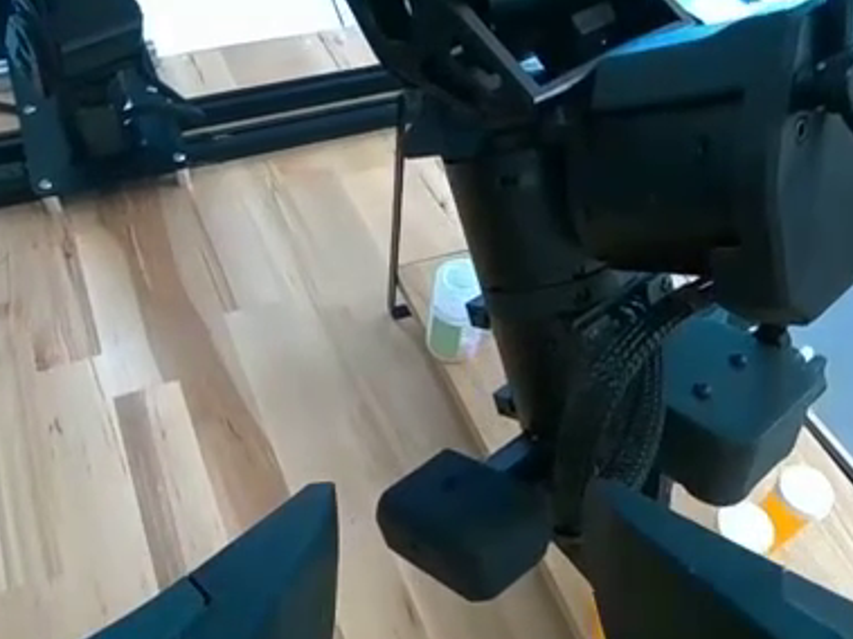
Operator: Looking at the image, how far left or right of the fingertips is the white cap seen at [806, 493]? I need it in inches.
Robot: 7.3 inches right
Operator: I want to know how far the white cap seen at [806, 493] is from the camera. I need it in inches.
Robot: 13.9 inches
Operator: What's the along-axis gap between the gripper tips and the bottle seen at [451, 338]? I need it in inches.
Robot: 13.1 inches
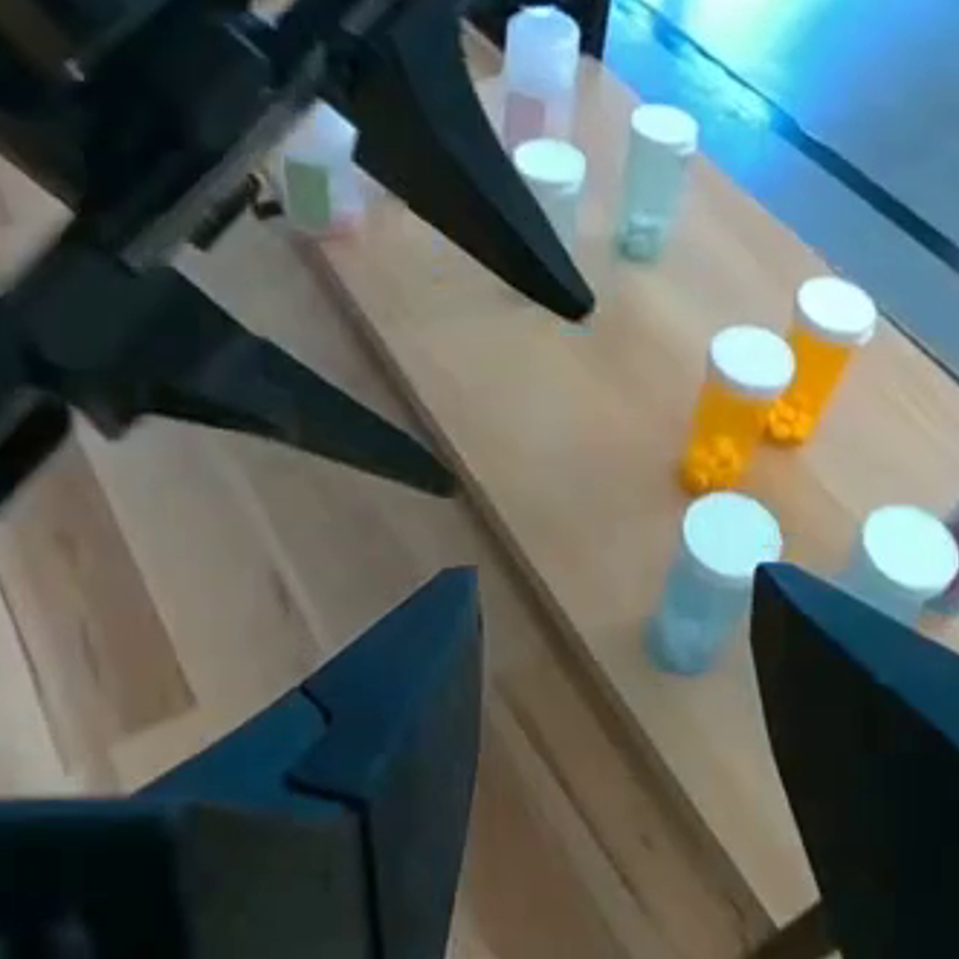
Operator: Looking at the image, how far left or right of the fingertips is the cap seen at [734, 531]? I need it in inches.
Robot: 1.5 inches right
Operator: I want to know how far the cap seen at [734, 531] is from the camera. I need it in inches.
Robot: 9.7 inches
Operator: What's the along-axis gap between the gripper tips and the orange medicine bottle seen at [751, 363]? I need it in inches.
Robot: 7.1 inches
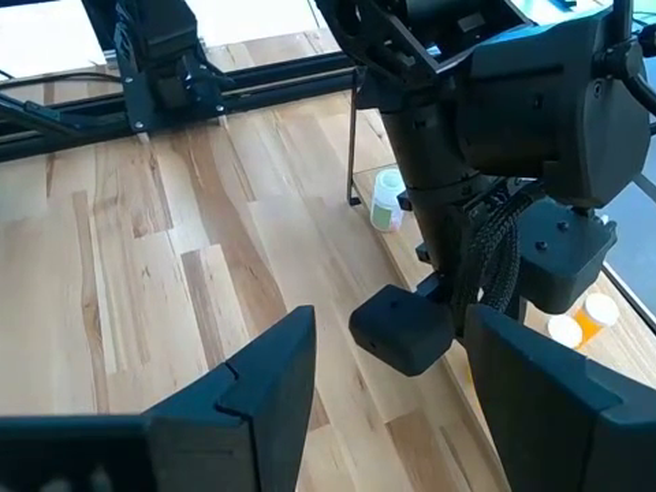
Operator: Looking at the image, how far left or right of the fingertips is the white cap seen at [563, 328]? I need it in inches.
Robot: 5.8 inches right
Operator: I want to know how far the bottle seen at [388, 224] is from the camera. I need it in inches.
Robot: 18.0 inches
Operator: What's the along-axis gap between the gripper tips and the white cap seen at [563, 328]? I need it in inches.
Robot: 7.9 inches
